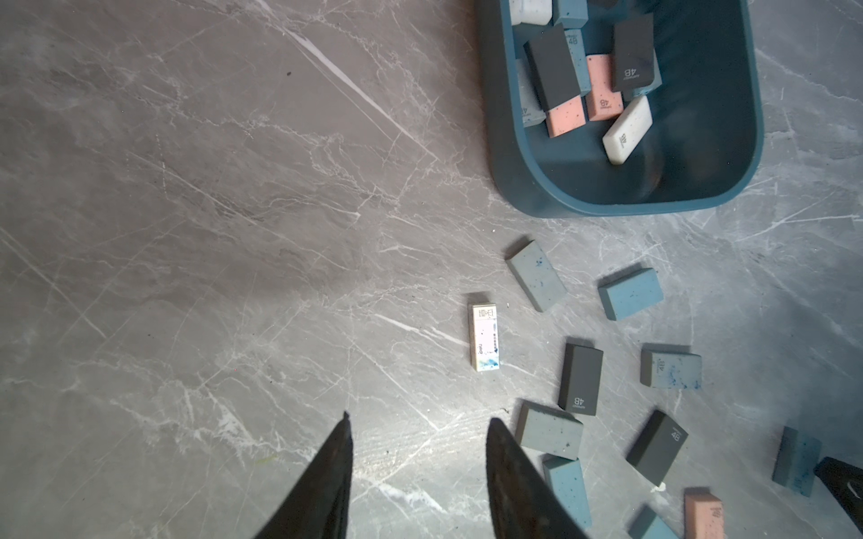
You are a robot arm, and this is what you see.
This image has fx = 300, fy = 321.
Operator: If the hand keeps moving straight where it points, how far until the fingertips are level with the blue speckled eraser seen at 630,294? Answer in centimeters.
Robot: 13.2
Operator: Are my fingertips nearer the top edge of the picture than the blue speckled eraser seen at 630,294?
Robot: No
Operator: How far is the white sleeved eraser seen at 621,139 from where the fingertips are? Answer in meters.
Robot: 0.239
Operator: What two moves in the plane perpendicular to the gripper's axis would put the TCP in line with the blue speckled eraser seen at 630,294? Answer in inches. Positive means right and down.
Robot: 6.2, 1.4
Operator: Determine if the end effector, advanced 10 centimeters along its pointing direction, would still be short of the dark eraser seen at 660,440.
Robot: No
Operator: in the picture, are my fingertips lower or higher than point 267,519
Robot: Higher
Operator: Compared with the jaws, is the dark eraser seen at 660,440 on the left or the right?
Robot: right
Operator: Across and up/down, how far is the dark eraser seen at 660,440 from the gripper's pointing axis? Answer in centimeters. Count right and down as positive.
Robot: 18.0, 12.5
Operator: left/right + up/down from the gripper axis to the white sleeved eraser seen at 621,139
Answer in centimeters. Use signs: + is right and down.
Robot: 14.8, -6.5
